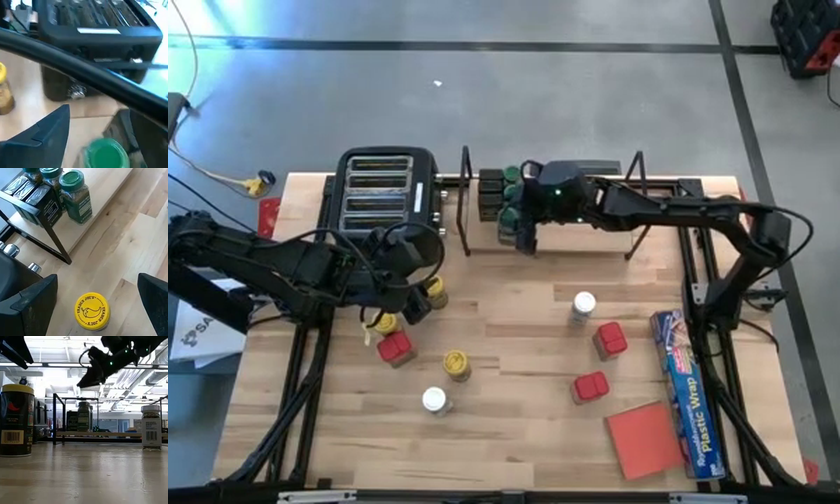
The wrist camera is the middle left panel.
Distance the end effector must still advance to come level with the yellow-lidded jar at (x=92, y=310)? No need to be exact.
approx. 74 millimetres
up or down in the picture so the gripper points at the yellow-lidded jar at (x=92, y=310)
down
